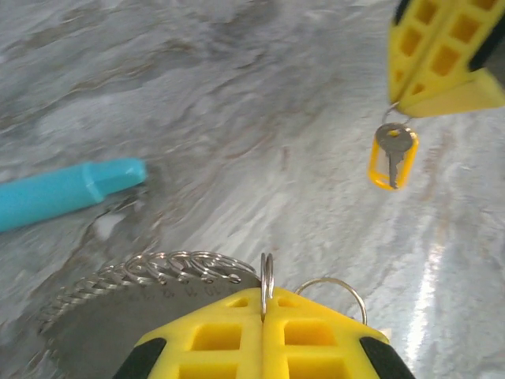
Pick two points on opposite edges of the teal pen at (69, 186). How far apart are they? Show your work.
Real size ≈ 3.2 cm
Endpoints: (64, 167), (76, 210)
Size in pixels = √((76 − 64)² + (210 − 167)²) = 45 px
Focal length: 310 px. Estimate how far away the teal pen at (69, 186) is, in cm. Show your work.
Distance from the camera = focal length × real size ÷ size in pixels = 310 × 3.2 ÷ 45 = 22.0 cm
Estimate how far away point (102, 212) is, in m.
0.238
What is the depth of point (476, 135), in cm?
26.7
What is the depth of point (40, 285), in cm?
21.4
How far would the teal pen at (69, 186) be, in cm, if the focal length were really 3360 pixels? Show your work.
Distance from the camera = focal length × real size ÷ size in pixels = 3360 × 3.2 ÷ 45 = 238.9 cm
